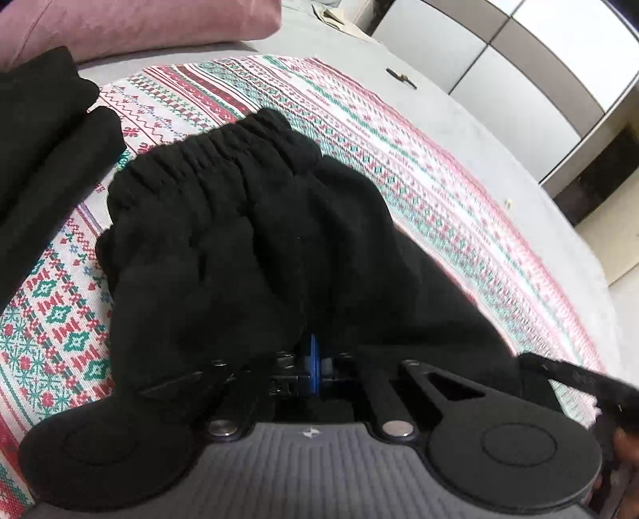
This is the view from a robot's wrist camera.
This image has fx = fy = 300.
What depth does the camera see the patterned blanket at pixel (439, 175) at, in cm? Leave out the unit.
33.0

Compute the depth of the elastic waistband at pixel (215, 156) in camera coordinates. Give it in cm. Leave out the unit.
12.8

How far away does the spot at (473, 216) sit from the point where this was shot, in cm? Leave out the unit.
31.4

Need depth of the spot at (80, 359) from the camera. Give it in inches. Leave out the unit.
3.8

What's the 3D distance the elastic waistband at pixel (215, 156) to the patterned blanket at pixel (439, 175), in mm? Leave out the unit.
293

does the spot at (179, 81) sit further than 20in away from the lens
No

